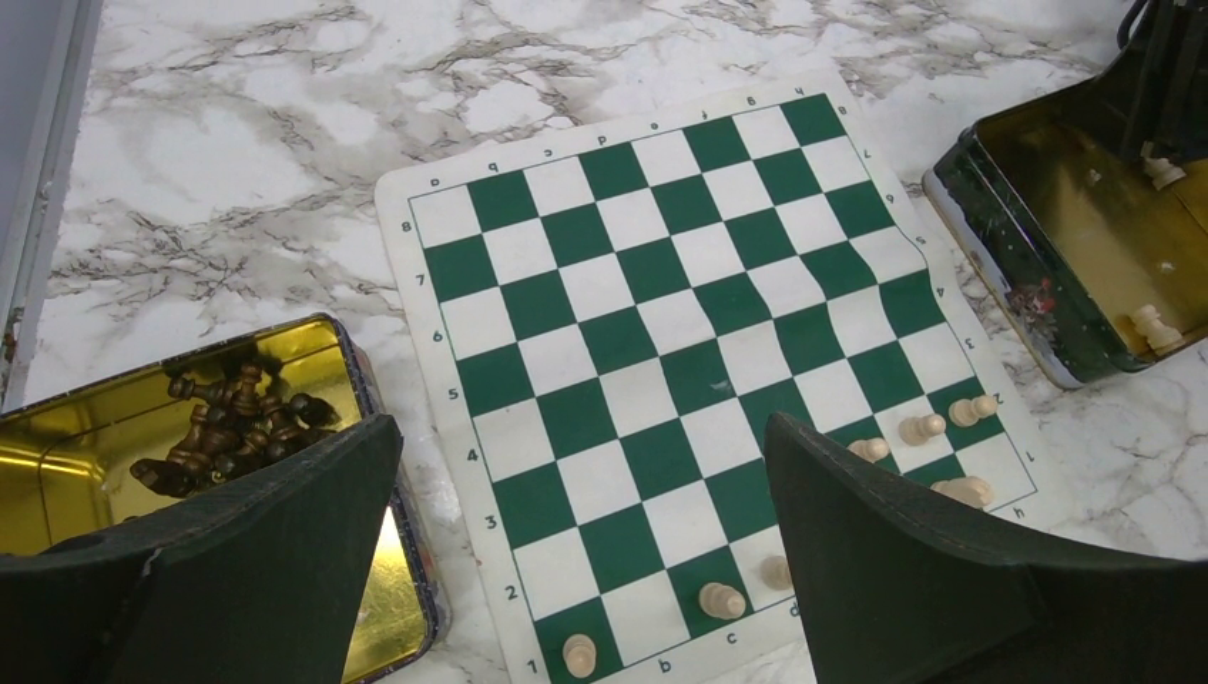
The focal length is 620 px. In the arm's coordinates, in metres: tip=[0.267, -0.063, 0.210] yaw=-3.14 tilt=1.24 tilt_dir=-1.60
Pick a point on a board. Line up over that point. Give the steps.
Board: pixel (673, 271)
Where the gripper would land: (562, 513)
Gap right in the image ≈ 0.065 m
Gap up in the image ≈ 0.145 m
Image right, in the arm's axes = (cos(yaw), sin(yaw)) = (cos(-3.14), sin(-3.14)) = (-1.000, -0.002)
Image up, in the arm's axes = (-sin(yaw), cos(yaw)) = (0.002, -1.000)
Move = gap right × image right + gap up × image up = 0.065 × (-1.000, -0.002) + 0.145 × (0.002, -1.000) = (-0.065, -0.145) m
Goal = tip + move = (0.267, -0.063) + (-0.065, -0.145) = (0.202, -0.208) m
Distance to move = √((-0.065)² + (-0.145)²) = 0.159 m
Lined up before moving (within 0.02 m)? 0.159 ≥ 0.02, so no
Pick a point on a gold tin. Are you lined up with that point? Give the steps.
Gold tin: pixel (73, 438)
Where the gripper would land: (562, 513)
Gap right in the image ≈ -0.247 m
Gap up in the image ≈ 0.034 m
Image right, in the arm's axes = (cos(yaw), sin(yaw)) = (cos(-3.14), sin(-3.14)) = (-1.000, -0.002)
Image up, in the arm's axes = (-sin(yaw), cos(yaw)) = (0.002, -1.000)
Move = gap right × image right + gap up × image up = -0.247 × (-1.000, -0.002) + 0.034 × (0.002, -1.000) = (0.247, -0.034) m
Goal = tip + move = (0.267, -0.063) + (0.247, -0.034) = (0.514, -0.097) m
Distance to move = √(0.247² + (-0.034)²) = 0.249 m
Lined up (within 0.02 m)? 0.249 ≥ 0.02, so no
